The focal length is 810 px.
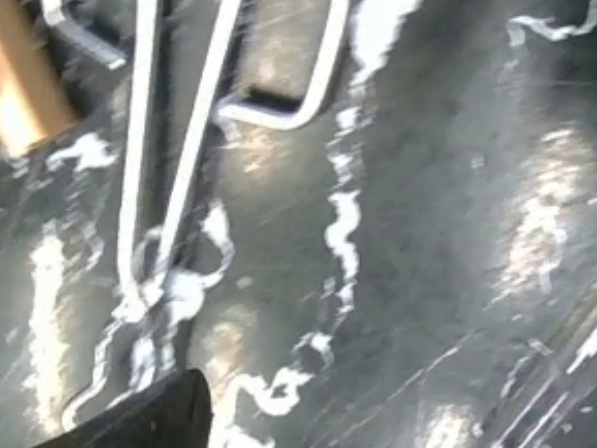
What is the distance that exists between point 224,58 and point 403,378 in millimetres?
102

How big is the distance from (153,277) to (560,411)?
127 mm

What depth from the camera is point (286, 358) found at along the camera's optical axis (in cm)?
25.0

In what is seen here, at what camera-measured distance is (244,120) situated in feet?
0.714

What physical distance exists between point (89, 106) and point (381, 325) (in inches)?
3.94

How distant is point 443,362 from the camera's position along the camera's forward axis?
226 mm

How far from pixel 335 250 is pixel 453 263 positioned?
0.110ft

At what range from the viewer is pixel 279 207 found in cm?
22.6

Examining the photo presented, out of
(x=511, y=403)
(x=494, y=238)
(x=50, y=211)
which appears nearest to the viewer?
(x=494, y=238)

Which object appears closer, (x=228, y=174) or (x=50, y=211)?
(x=228, y=174)

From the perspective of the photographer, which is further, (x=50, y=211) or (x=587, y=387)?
(x=50, y=211)

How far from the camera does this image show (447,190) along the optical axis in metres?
0.202

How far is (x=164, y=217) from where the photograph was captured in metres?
0.244

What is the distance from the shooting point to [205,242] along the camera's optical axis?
242mm

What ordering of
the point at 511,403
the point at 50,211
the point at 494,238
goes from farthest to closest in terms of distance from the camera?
the point at 50,211, the point at 511,403, the point at 494,238

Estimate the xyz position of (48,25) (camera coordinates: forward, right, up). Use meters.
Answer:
(0.230, -0.064, 0.051)

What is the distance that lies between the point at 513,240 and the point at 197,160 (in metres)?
0.087

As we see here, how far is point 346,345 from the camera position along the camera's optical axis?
9.38 inches

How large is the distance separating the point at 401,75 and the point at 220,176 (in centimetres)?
6.2

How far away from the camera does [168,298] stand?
0.259 m

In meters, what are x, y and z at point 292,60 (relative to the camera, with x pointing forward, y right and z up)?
(0.204, -0.001, 0.039)

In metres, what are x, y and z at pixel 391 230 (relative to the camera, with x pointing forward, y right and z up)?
(0.214, 0.025, -0.002)

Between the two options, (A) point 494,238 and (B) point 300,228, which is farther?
(B) point 300,228
